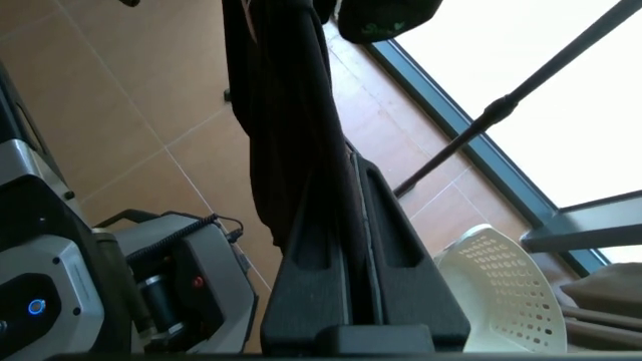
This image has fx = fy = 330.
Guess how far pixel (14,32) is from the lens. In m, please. 1.34m.
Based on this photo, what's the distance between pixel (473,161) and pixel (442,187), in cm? 19cm.
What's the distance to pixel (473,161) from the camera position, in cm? 141cm.
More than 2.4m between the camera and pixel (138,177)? No.
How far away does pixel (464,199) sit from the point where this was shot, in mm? 1360mm.
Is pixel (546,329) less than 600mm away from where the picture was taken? No.
